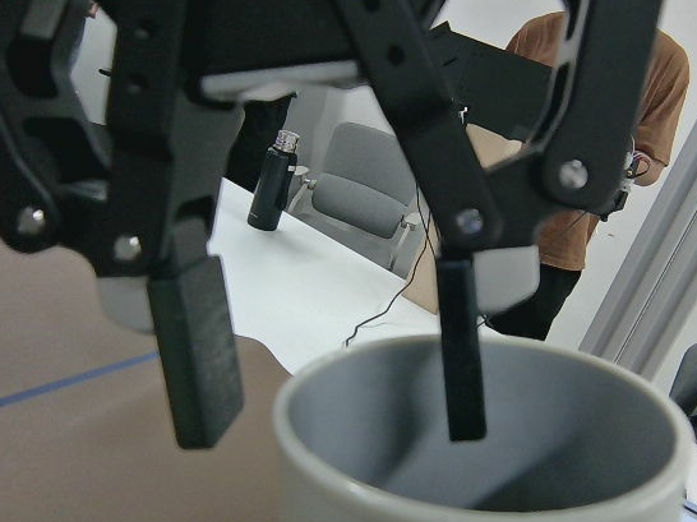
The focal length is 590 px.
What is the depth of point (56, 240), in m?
0.118
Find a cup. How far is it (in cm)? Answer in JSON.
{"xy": [577, 471], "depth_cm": 15.1}
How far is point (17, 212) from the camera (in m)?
0.116
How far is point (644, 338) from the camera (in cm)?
46.5
